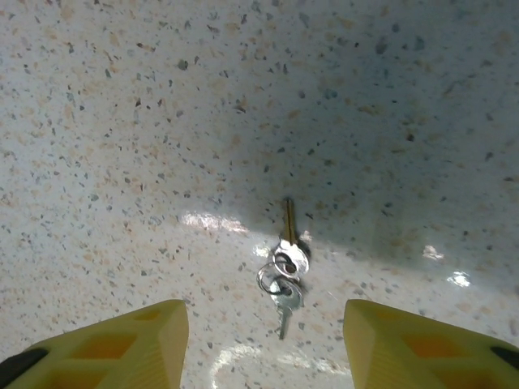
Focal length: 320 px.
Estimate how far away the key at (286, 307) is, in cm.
12.8
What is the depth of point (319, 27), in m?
0.091
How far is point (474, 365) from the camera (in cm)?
5.8
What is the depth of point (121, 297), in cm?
15.1
